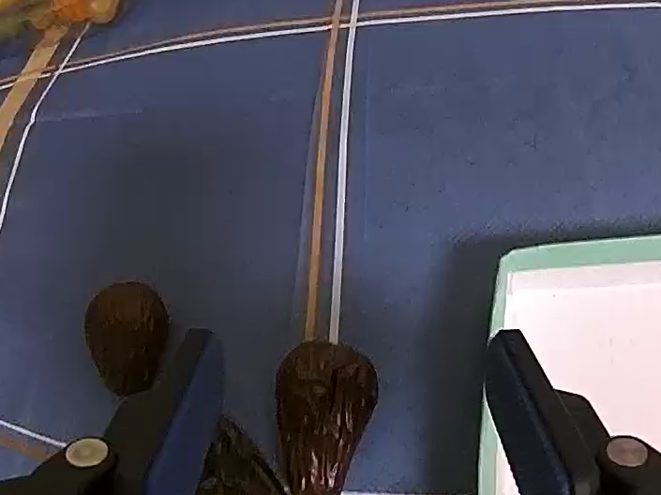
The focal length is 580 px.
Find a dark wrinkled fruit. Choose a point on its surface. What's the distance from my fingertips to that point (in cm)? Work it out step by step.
Where the fingertips would meet: pixel (354, 352), depth ≈ 12.9 cm
Dark wrinkled fruit: pixel (329, 385), depth ≈ 17.3 cm
Ahead = object depth − fingertip depth = 17.3 − 12.9 = 4.4 cm
Right of the fingertips ≈ -0.8 cm
Down from the fingertips ≈ 2.3 cm
Straight-line distance = √(ahead² + right² + down²) = √(4.4² + (-0.8)² + 2.3²) = 5.0 cm
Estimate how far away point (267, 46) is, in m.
0.300
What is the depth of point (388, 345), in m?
0.202
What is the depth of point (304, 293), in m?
0.219
